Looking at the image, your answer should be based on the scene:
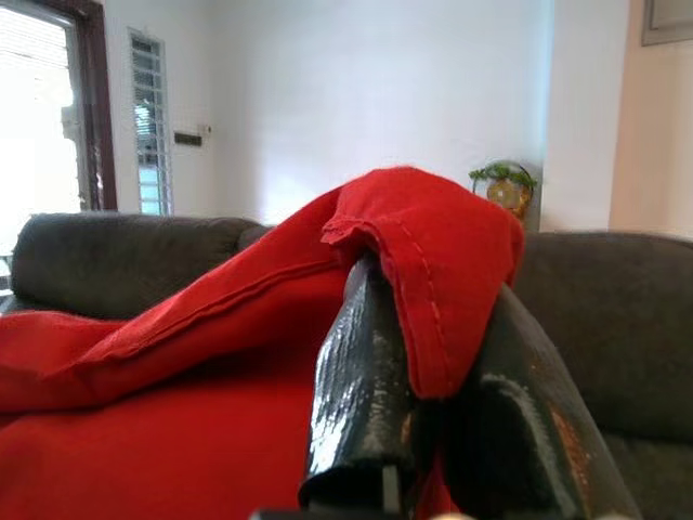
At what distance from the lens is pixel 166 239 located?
32.44 inches

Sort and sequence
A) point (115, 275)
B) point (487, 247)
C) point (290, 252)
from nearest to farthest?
point (487, 247) → point (290, 252) → point (115, 275)

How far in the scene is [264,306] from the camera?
10.2 centimetres

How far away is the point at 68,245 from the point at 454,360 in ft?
3.403

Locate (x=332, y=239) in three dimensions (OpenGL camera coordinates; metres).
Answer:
(-0.003, 0.003, -0.083)

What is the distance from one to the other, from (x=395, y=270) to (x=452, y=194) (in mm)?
22

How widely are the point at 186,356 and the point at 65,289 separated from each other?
3.192ft

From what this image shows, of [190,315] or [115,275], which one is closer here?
[190,315]

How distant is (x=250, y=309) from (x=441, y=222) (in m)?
0.054

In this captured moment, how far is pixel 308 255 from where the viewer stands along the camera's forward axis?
10.3 centimetres

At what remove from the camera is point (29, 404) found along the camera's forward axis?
4.43 inches

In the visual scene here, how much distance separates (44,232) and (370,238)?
43.82 inches

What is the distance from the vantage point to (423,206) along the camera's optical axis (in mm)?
70

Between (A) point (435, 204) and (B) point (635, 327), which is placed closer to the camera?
(A) point (435, 204)

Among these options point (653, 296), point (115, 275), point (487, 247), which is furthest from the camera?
point (115, 275)

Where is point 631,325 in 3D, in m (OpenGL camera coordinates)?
(0.303, -0.074, -0.467)

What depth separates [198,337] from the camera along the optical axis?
0.339ft

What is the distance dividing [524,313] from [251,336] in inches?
2.49

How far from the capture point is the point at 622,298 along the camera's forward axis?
472 mm

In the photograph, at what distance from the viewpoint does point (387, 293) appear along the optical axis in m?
0.062

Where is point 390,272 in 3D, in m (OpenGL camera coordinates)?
(0.006, -0.002, -0.061)

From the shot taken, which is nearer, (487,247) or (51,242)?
(487,247)

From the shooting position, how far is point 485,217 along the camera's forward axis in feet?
0.233
